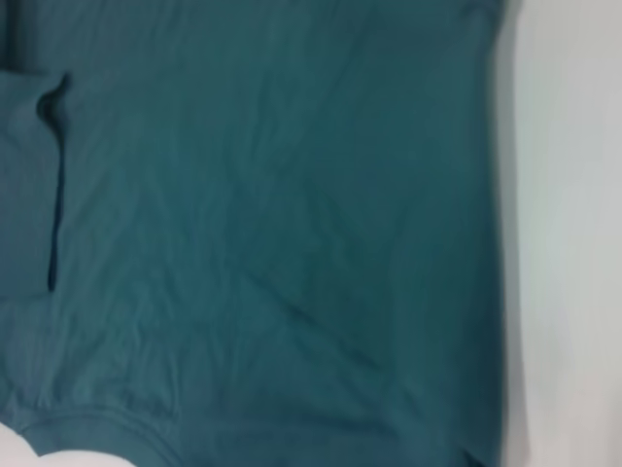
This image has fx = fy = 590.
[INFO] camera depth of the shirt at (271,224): 32 cm.
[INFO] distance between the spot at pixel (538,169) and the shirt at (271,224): 14 cm.
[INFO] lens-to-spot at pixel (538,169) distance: 25 cm.
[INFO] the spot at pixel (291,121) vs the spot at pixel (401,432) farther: The spot at pixel (291,121).
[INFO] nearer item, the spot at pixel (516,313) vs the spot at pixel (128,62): The spot at pixel (516,313).
